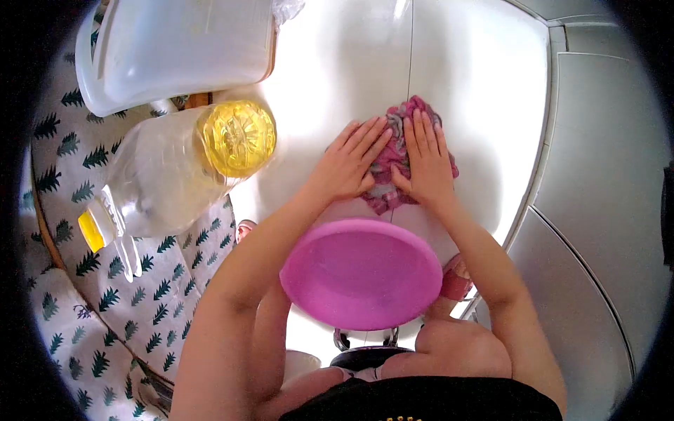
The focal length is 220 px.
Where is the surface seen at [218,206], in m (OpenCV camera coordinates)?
(-0.288, -0.023, 0.421)

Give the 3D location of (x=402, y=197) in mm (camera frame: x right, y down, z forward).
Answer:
(108, -38, 418)

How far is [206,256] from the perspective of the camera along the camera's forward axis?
0.400 m

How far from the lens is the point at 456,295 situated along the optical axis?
489 millimetres

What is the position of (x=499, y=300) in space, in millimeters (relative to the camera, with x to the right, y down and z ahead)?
(235, 130, 257)

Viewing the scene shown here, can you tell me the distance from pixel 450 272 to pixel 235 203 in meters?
0.557

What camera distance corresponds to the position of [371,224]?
14.27 inches

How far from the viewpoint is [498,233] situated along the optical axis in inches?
17.14

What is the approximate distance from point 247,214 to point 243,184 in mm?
81

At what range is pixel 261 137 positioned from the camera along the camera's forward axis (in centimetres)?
36.1

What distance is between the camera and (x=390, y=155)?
36.7 centimetres

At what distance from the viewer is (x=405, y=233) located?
355mm

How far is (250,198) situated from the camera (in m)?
0.459

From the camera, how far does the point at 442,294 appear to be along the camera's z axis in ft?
1.650

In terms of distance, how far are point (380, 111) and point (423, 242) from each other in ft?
0.779
